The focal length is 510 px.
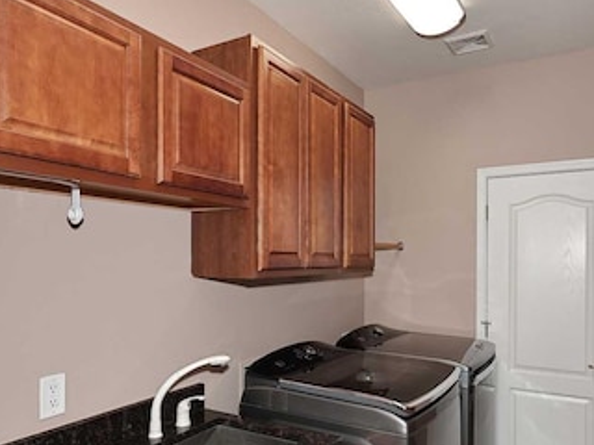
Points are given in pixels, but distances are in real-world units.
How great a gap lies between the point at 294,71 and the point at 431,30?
30.8 inches

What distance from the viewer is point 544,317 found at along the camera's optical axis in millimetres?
2905

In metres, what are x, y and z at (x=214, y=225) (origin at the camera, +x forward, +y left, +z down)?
(1.91, 0.31, 0.02)

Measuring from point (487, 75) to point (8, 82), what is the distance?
2.78m

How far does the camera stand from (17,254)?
4.56 ft

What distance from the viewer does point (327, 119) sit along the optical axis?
90.0 inches

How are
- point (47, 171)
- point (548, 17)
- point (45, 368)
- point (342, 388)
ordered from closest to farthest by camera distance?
point (47, 171), point (45, 368), point (342, 388), point (548, 17)

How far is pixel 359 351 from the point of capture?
2644 millimetres

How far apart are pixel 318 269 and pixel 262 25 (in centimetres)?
122

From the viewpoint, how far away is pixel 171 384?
167 cm

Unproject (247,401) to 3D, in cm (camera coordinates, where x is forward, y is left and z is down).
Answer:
(211, 21, 77)

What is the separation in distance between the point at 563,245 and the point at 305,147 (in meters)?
1.75

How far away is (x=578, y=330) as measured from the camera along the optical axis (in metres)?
2.82

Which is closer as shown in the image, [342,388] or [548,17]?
[342,388]

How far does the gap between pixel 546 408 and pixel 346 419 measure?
169 centimetres

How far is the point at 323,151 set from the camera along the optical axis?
2.24m

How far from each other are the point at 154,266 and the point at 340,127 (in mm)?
1079

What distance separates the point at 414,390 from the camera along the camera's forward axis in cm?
191

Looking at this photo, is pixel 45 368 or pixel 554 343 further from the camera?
pixel 554 343

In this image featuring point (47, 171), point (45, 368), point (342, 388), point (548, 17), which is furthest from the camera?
point (548, 17)

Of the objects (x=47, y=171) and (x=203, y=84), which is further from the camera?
(x=203, y=84)

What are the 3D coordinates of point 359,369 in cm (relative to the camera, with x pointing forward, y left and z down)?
(223, -28, 67)

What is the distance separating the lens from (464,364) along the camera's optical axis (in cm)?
235
